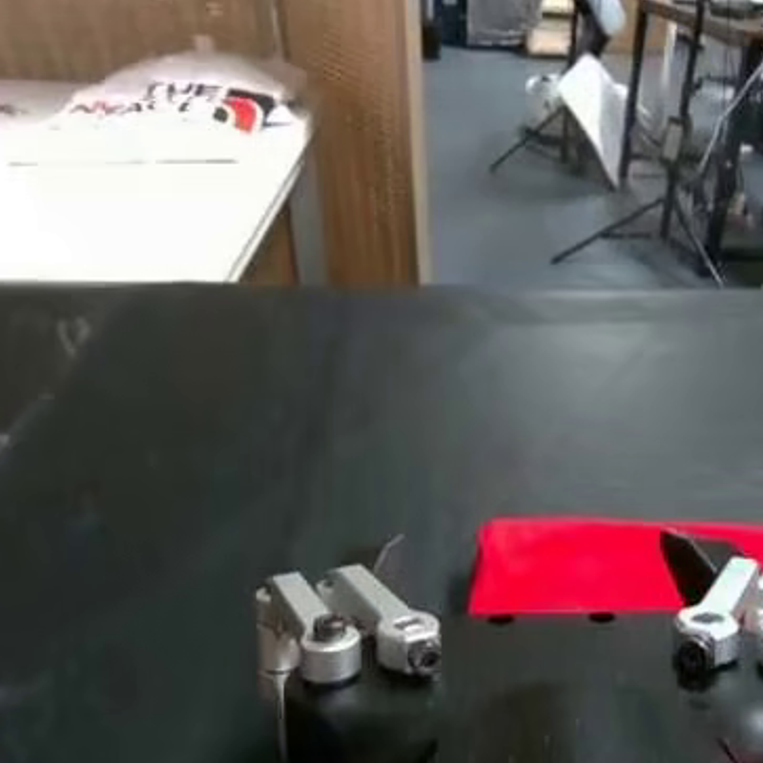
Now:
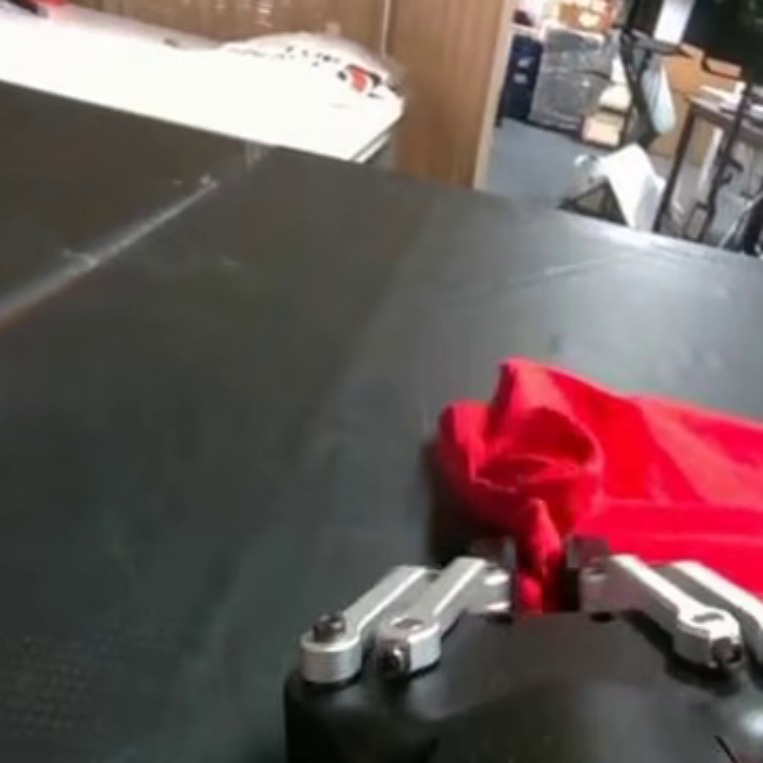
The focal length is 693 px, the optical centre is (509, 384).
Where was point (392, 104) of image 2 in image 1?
[293, 129]
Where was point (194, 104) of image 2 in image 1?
[22, 226]
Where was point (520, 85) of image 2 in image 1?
[450, 6]
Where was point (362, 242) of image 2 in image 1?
[246, 504]
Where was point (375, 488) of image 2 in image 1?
out of view
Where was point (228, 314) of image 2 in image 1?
out of view
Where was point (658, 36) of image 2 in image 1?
out of view
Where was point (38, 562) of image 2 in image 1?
out of view
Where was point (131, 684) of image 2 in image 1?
out of view
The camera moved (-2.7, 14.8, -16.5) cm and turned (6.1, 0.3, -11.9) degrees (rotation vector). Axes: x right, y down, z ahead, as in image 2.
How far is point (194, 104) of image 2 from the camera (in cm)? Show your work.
Same point in image 1: (22, 226)
Lens distortion: small
With the camera's turn undone = (22, 226) rotated by (-6.1, -0.3, 11.9) degrees = (64, 207)
Shift in x = 64 − 194 = -130 px
Pixels from centre = 64 − 509 = -445 px
Depth = (focal length × move right − pixels from centre × move ahead) / shift = (693 × (-2.7) − (-445) × (-16.5)) / (-130) = (-1871.1 − 7342.5) / (-130) = -9213.6 / (-130) = 70.9 cm
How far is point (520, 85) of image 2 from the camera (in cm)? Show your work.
Same point in image 1: (450, 6)
Lens distortion: small
With the camera's turn undone = (450, 6) rotated by (-6.1, -0.3, 11.9) degrees = (517, 92)
Shift in y = 92 − 85 = 7 px, too small to triangulate
Depth ≈ 624.5 cm
